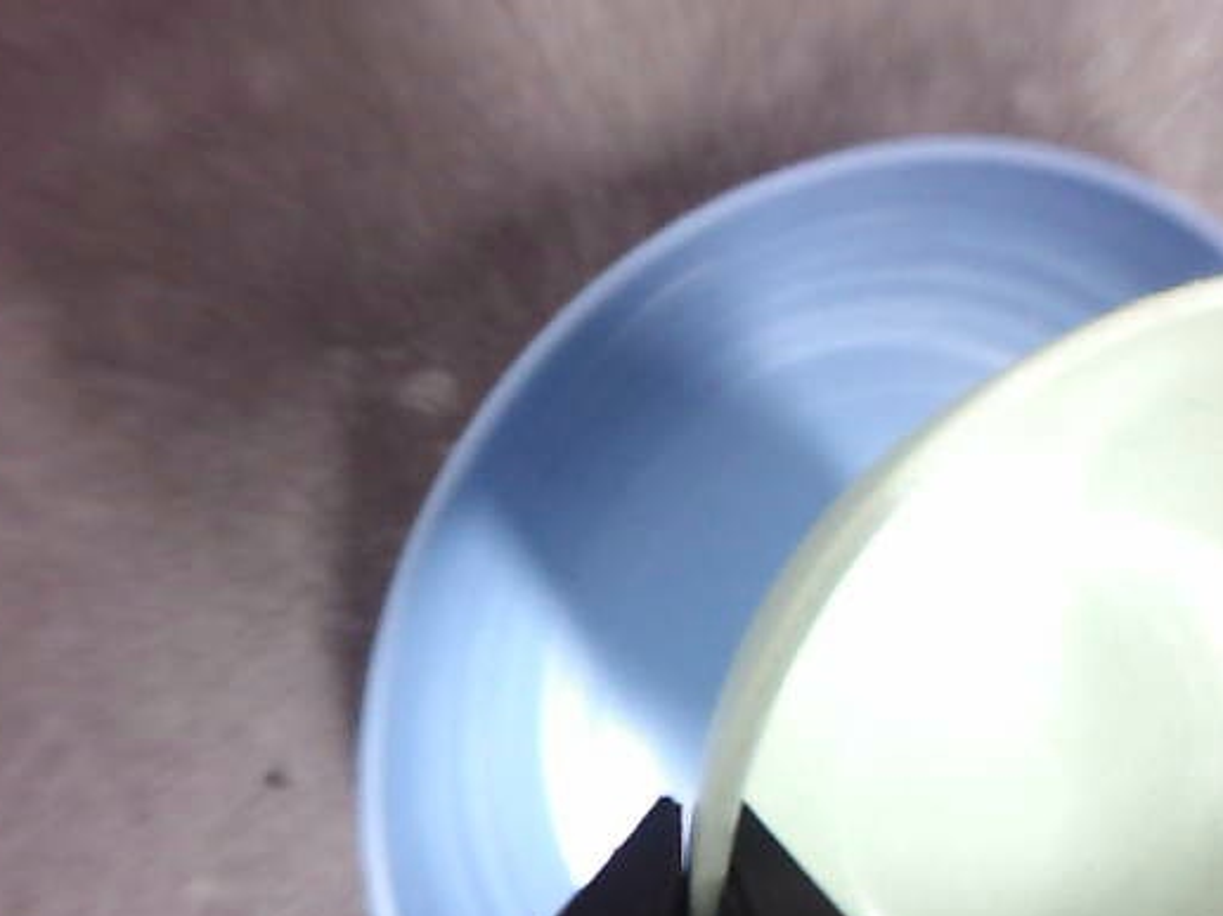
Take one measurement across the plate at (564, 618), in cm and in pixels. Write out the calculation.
True span ≈ 15.1 cm
Edges: (358, 807), (1050, 155)
Span in pixels = √((1050 - 358)² + (807 - 155)²) = 951 px
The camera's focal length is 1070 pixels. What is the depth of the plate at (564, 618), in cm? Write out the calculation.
Distance from the camera = focal length · true span / span in pixels = 1070 · 15.1 / 951 = 17.0 cm
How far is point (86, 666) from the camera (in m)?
0.17
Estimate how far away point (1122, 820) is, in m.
0.17
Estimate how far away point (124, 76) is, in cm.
16.2
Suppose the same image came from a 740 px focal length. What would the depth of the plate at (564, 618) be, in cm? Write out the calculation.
Distance from the camera = focal length · true span / span in pixels = 740 · 15.1 / 951 = 11.7 cm
